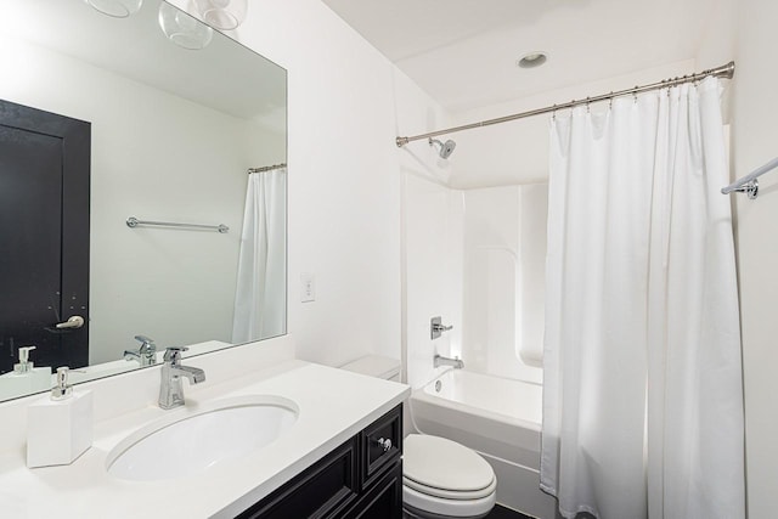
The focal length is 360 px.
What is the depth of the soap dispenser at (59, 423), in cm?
68.9
